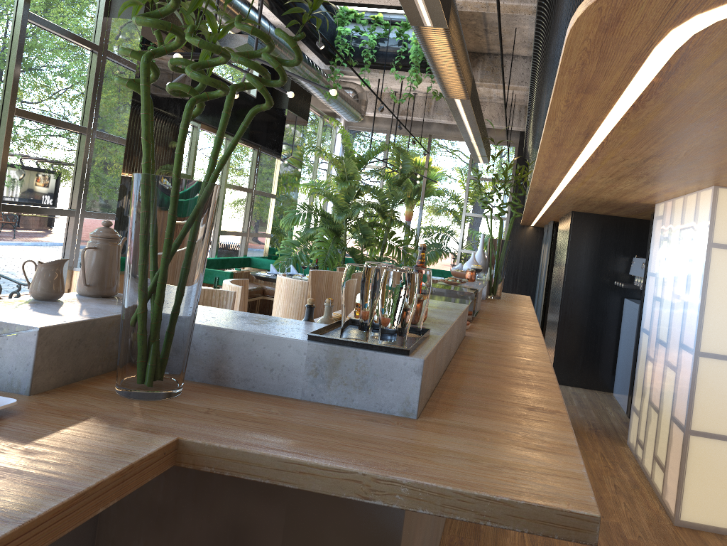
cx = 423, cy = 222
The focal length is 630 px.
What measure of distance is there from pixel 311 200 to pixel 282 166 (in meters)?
2.92

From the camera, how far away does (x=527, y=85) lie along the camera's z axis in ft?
31.6

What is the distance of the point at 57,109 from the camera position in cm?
583

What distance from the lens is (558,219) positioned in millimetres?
9534

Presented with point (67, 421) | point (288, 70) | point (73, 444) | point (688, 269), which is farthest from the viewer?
point (288, 70)

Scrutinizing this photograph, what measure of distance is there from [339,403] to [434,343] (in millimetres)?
364

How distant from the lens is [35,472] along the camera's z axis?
1.02m

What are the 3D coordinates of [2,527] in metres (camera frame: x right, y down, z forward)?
(-0.56, 0.41, 0.84)

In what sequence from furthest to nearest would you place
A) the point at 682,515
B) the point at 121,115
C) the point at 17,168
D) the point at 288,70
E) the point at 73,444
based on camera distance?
1. the point at 288,70
2. the point at 121,115
3. the point at 17,168
4. the point at 682,515
5. the point at 73,444

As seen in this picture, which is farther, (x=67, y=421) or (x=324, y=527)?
(x=324, y=527)

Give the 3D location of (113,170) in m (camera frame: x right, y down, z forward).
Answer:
(-3.04, -0.51, 6.18)

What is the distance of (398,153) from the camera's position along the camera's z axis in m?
10.6

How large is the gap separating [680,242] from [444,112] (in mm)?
9260

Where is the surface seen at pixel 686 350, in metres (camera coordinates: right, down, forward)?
(1.63, 0.79, 3.91)

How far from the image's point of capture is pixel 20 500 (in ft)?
3.03

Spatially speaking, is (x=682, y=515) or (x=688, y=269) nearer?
(x=682, y=515)

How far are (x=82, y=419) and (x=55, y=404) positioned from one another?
12cm

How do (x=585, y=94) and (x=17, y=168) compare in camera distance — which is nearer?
(x=585, y=94)

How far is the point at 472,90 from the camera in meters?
3.66

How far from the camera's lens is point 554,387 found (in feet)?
7.12

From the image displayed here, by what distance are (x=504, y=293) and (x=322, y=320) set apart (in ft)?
14.0

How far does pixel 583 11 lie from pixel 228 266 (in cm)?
861

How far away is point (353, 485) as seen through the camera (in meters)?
1.20
